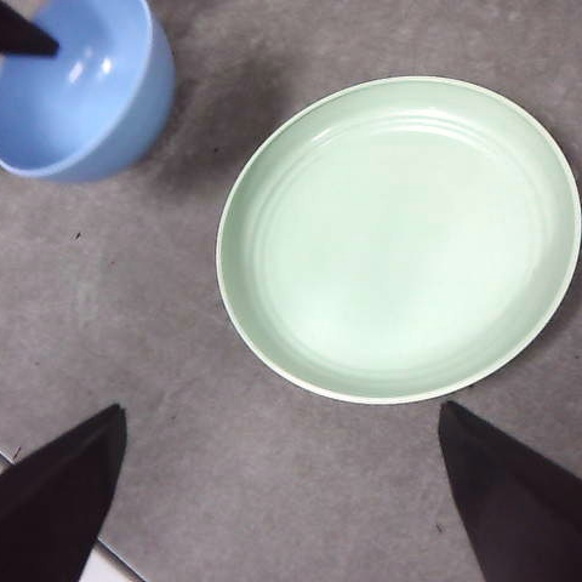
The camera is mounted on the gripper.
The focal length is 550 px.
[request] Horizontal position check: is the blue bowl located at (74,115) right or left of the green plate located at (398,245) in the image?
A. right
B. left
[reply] B. left
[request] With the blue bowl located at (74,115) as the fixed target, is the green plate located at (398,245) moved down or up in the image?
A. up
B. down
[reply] A. up
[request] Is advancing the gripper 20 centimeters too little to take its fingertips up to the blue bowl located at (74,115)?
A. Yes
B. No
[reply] A. Yes
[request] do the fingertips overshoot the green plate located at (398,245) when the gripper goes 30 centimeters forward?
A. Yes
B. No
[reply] A. Yes
